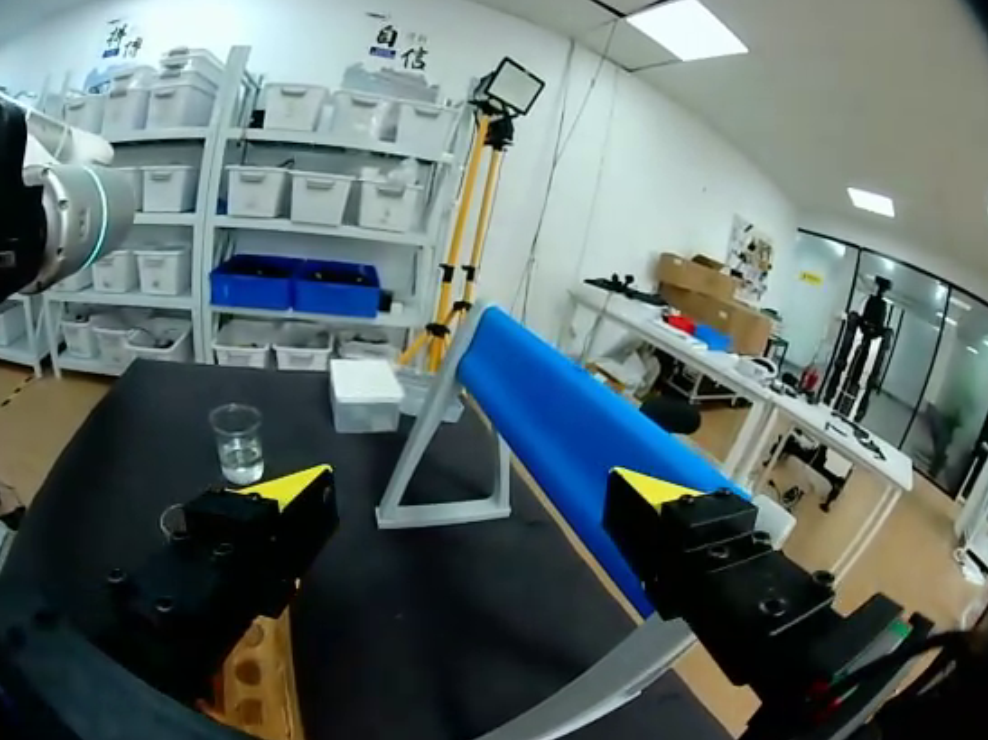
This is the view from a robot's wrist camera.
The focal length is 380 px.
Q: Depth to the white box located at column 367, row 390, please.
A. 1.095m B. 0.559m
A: B
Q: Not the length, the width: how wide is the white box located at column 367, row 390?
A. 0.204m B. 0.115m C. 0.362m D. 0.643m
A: B
